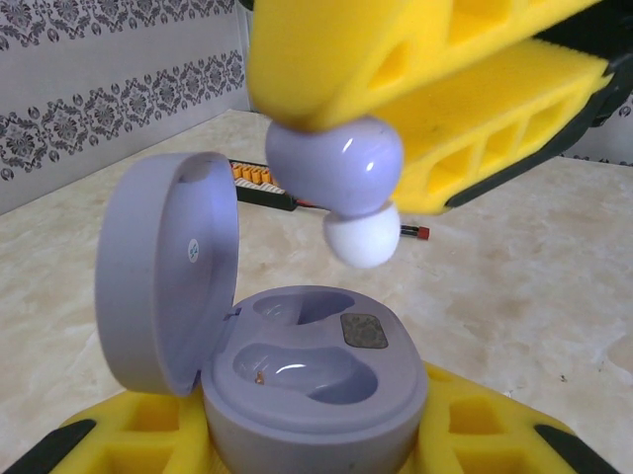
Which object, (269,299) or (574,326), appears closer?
(269,299)

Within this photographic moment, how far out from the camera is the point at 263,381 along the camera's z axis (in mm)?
68

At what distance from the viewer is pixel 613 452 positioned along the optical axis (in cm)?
21.3

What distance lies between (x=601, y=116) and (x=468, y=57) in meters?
0.055

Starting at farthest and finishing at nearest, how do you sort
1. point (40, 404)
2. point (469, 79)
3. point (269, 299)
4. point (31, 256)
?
point (31, 256)
point (40, 404)
point (269, 299)
point (469, 79)

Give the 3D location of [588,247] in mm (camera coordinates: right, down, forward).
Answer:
(263, 7, 363)

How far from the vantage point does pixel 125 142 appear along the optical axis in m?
0.590

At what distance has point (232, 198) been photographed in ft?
0.315

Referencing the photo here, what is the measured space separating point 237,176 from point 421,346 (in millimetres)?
308

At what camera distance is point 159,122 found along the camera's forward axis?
0.636 m

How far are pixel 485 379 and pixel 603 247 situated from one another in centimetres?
21.2

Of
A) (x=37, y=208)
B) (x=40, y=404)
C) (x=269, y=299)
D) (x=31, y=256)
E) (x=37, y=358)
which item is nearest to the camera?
(x=269, y=299)

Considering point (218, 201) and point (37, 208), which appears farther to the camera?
point (37, 208)

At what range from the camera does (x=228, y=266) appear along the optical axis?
9.8 centimetres

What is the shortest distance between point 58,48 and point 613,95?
1.929 ft

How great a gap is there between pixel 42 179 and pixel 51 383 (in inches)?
13.22

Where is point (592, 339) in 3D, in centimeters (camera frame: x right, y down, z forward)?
(20.4, 7.1, 27.7)

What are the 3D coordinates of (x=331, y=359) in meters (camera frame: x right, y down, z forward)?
(0.004, 0.022, 0.071)

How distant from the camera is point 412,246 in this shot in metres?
0.378

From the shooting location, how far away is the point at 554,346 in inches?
10.77

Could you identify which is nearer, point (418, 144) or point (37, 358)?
point (418, 144)

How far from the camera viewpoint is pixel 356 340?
7.5cm

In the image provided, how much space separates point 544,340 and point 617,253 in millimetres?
150
